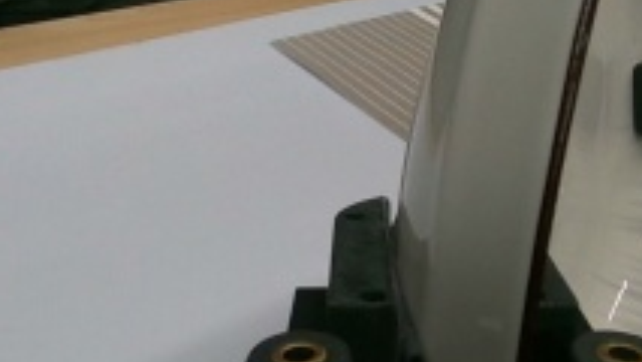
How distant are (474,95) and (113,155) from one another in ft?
1.09

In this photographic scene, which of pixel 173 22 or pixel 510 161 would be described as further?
pixel 173 22

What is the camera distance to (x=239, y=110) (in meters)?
0.43

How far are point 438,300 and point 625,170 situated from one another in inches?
5.94

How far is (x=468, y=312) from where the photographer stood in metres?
0.07

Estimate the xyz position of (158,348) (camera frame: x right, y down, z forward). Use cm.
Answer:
(-6.8, 7.0, 27.3)

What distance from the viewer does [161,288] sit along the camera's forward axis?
0.987ft

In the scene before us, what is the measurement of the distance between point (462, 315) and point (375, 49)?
18.16 inches

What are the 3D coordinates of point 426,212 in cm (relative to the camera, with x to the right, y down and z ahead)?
(1.3, 0.4, 7.7)

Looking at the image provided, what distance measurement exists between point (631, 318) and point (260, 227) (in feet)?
0.64

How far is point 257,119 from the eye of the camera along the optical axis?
16.63 inches

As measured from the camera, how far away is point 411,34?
54.9 cm

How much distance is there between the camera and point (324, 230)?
0.34 metres

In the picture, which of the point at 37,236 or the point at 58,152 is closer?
the point at 37,236

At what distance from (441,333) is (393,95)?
402 mm

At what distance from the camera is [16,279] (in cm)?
29.6

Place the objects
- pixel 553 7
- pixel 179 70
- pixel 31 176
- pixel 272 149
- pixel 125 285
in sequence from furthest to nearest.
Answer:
pixel 179 70 > pixel 272 149 > pixel 31 176 > pixel 125 285 > pixel 553 7

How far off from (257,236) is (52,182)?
0.11 meters

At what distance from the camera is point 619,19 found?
197 millimetres

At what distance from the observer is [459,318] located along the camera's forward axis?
0.07 metres

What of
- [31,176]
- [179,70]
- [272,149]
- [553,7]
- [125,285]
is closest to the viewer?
[553,7]

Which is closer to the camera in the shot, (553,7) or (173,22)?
(553,7)

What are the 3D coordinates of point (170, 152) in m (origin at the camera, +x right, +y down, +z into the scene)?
(-0.086, -0.016, 0.385)
